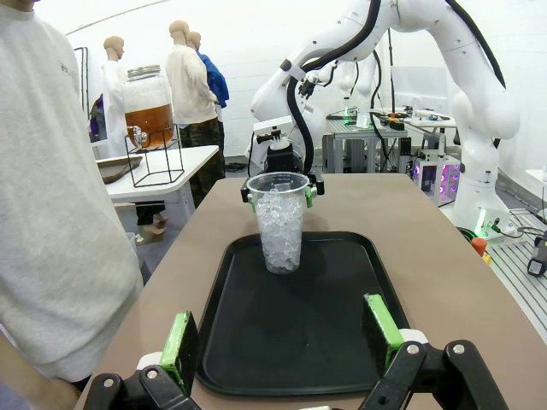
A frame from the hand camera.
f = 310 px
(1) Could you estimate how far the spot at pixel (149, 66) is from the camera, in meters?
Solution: 0.808 meters
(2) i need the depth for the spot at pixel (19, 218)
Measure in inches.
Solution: 10.5 inches
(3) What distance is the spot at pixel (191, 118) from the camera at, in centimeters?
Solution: 220.8 centimeters
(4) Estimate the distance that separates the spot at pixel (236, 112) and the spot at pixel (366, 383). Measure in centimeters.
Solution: 413.6 centimeters
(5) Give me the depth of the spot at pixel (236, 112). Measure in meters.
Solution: 4.019 meters
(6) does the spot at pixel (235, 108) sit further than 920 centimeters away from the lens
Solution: No
